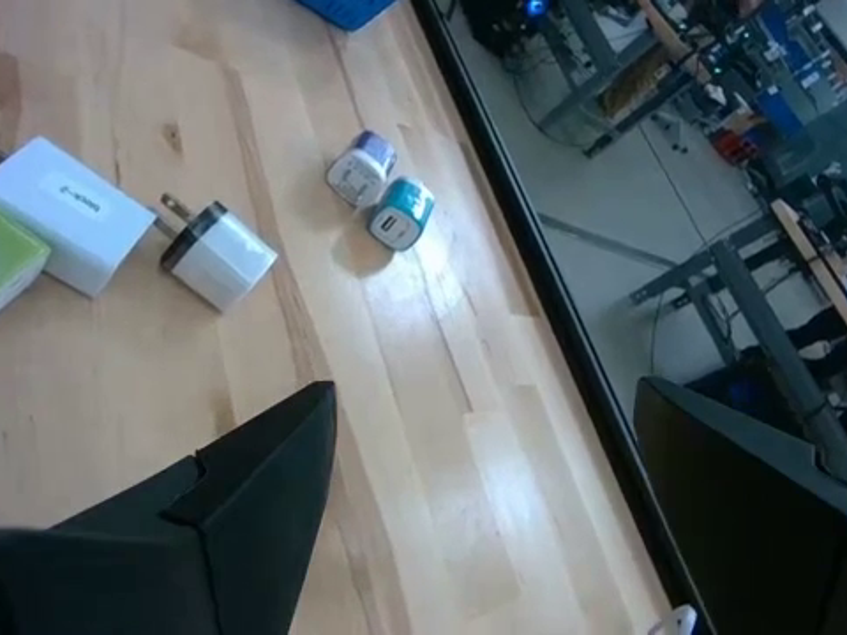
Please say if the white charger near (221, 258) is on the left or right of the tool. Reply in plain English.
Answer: The side of the gripper that the white charger near (221, 258) is on is the left.
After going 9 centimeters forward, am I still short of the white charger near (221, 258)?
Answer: Yes
